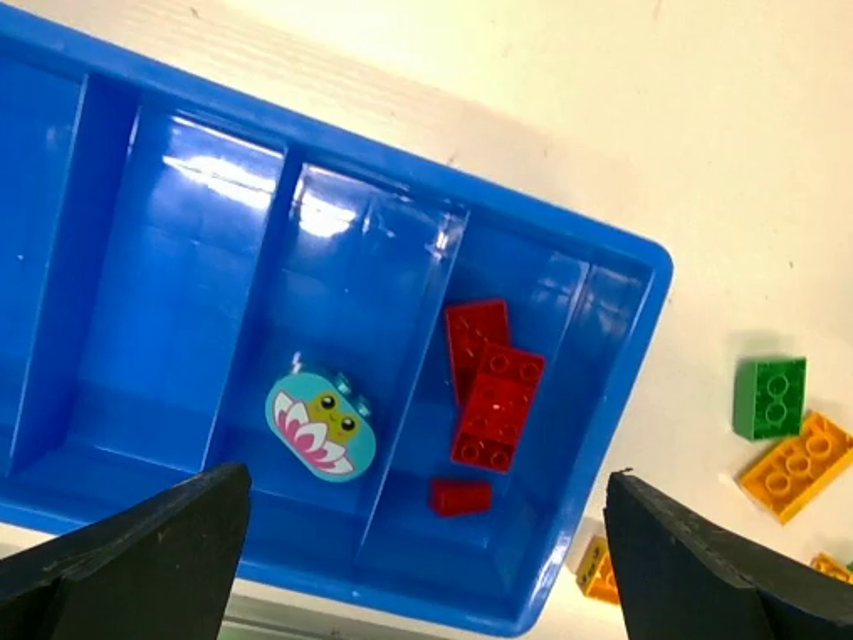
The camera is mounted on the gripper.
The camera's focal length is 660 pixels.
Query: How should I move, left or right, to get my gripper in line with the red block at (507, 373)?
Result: Right
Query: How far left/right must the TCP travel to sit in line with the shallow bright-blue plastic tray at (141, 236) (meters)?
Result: 0.151 meters left
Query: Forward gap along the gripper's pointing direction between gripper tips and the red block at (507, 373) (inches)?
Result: 5.5 inches
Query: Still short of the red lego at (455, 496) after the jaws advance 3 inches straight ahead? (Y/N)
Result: Y
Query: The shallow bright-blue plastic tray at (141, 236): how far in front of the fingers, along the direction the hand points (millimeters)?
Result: 195 millimeters
